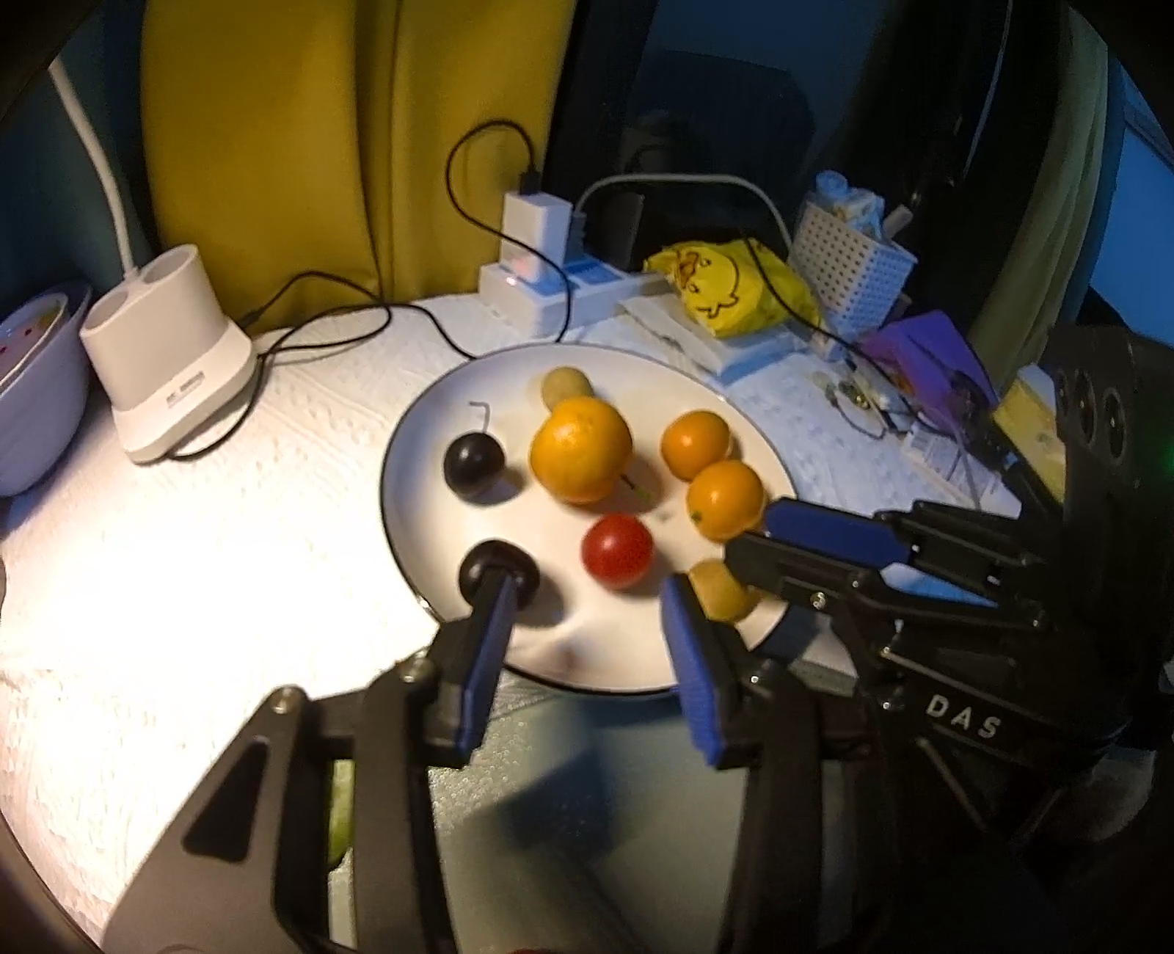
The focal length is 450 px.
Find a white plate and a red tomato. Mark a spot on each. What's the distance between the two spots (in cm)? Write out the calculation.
White plate: at (585, 637), depth ≈ 15.5 cm
Red tomato: at (617, 548), depth ≈ 15.4 cm
Offset in the image plane ≈ 3.5 cm
Depth offset = 15.5 − 15.4 = 0.1 cm
Straight-line distance = √(offset in the image plane² + depth offset²) = √(3.5² + 0.1²) = 3.5 cm
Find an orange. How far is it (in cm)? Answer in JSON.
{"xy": [723, 498], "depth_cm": 17.8}
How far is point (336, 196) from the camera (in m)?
0.203
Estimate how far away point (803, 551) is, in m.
0.128
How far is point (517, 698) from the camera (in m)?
0.138
